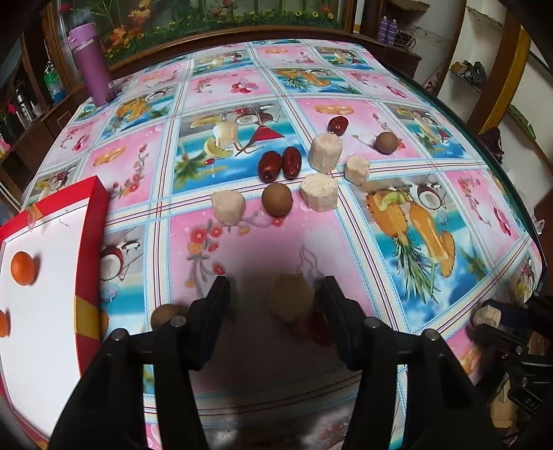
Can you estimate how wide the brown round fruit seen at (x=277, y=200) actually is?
In reality, the brown round fruit seen at (x=277, y=200) is 2.0 centimeters wide.
